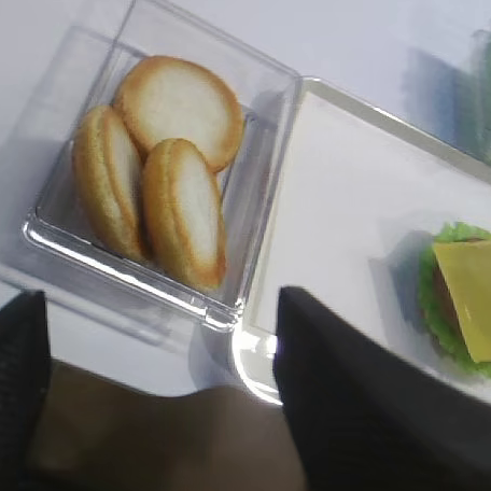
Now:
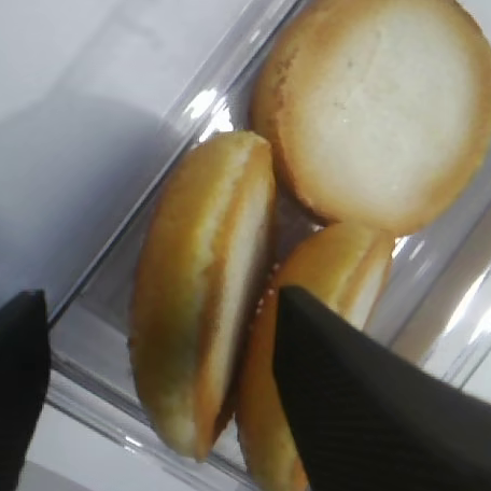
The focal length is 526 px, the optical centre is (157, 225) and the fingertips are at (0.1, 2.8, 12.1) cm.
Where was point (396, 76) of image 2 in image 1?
[178, 97]
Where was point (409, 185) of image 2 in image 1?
[208, 143]
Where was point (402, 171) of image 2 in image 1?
[201, 137]
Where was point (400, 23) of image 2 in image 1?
[169, 74]
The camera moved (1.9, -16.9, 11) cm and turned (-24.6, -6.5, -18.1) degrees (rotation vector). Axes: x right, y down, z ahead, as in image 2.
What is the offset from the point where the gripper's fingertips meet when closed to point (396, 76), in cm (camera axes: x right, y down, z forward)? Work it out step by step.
In image 1: (178, 97)
Lens distortion: small
Without the rotation = (178, 97) rotated by (24.6, 6.5, 18.1) degrees = (341, -162)
Shift in y = -162 - 76 = -238 px
Pixels from centre = -162 - 225 = -387 px
Depth = (focal length * move down - pixels from centre * move ahead) / shift = (526 * (-16.9) - (-387) * 11) / (-238) = (-8889.4 - (-4257)) / (-238) = -4632.4 / (-238) = 19.5 cm
Right of the camera = (x - centre x) * depth / focal length = (396 - 157) * 19.5 / 526 = 8.9 cm
Down from the camera = (y - centre y) * depth / focal length = (76 - 225) * 19.5 / 526 = -5.5 cm
Offset = (right, down, depth) - fingertips = (8.9, -5.5, 19.5) - (0.1, 2.8, 12.1) = (8.8, -8.3, 7.4) cm
Would the fingertips close on that exact spot? no
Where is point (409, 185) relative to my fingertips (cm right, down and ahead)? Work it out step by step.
In image 1: (208, 143)
Lens distortion: small
Without the rotation = (208, 143) rotated by (24.6, 6.5, 18.1) degrees = (352, -87)
Shift in y = -87 - 185 = -272 px
Pixels from centre = -87 - 225 = -312 px
Depth = (focal length * move down - pixels from centre * move ahead) / shift = (526 * (-16.9) - (-312) * 11) / (-272) = (-8889.4 - (-3432)) / (-272) = -5457.4 / (-272) = 20.1 cm
Right of the camera = (x - centre x) * depth / focal length = (409 - 157) * 20.1 / 526 = 9.6 cm
Down from the camera = (y - centre y) * depth / focal length = (185 - 225) * 20.1 / 526 = -1.5 cm
Offset = (right, down, depth) - fingertips = (9.6, -1.5, 20.1) - (0.1, 2.8, 12.1) = (9.5, -4.3, 8.0) cm
Would the fingertips close on that exact spot? no
